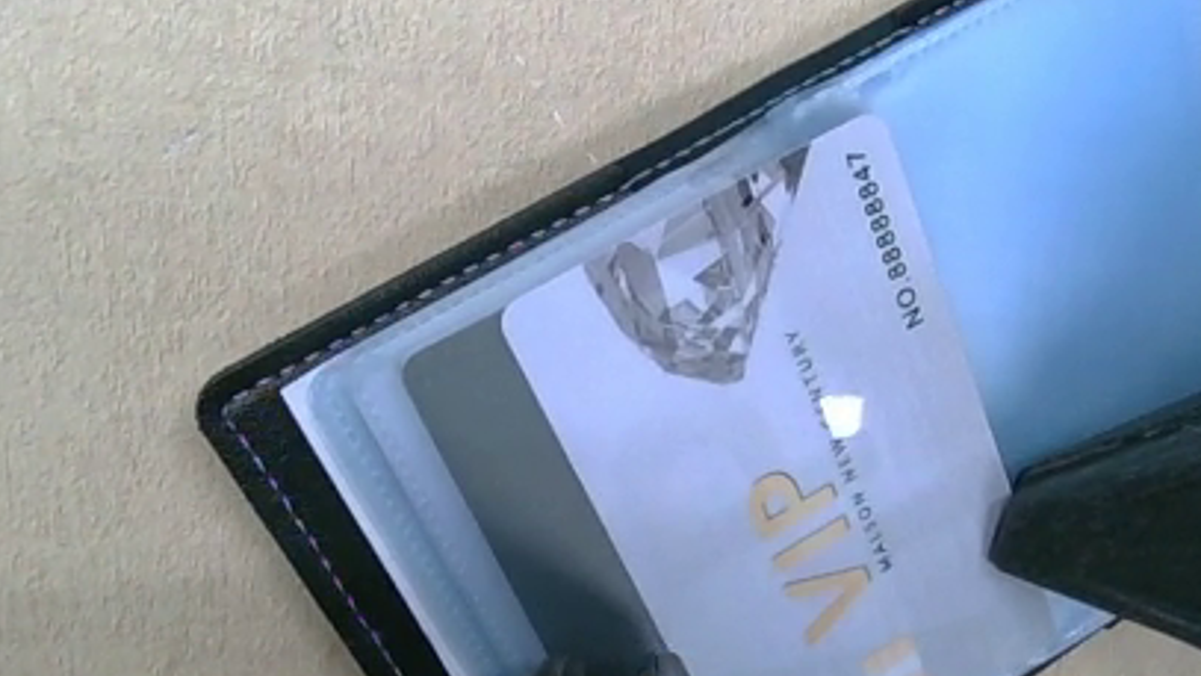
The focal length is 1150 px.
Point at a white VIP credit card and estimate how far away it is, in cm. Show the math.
Pixel: (750, 376)
Edge pixels: (630, 573), (975, 392)
Span in the image = sqrt((975 - 630)^2 + (573 - 392)^2) = 390 px
Real span: about 5.5 cm
Depth = focal length * real span / span in the image = 1150 * 5.5 / 390 = 16.2 cm
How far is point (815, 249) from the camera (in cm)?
14.7
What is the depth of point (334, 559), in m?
0.139
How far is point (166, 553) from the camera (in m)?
0.138
